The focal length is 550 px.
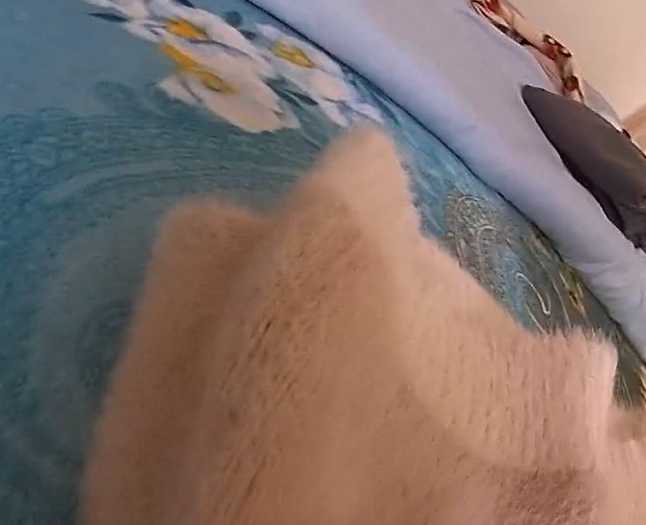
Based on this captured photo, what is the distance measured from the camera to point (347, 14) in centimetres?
34.2

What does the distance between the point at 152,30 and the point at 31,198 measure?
0.463ft

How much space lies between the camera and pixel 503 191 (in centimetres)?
40.8

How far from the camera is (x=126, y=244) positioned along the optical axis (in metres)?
0.164

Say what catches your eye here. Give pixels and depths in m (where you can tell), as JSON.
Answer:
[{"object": "dark grey garment", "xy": [614, 178], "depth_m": 0.453}, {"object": "fluffy beige sweater", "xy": [307, 476]}]

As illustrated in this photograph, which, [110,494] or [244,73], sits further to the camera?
[244,73]

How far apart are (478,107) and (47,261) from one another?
33.4 centimetres

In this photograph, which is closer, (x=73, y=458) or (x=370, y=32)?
(x=73, y=458)

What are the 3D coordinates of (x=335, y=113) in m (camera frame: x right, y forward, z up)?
(0.009, 0.311, 0.086)

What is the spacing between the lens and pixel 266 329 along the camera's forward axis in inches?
4.25

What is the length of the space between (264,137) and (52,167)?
10.9 cm

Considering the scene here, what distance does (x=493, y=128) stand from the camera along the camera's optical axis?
0.388m

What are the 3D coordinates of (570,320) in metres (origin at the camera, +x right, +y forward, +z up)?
(0.194, 0.398, -0.035)

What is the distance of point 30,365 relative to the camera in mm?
122

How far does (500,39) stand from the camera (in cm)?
57.3

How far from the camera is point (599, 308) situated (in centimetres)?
47.3

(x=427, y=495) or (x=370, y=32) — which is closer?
(x=427, y=495)

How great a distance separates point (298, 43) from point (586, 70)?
1614 mm
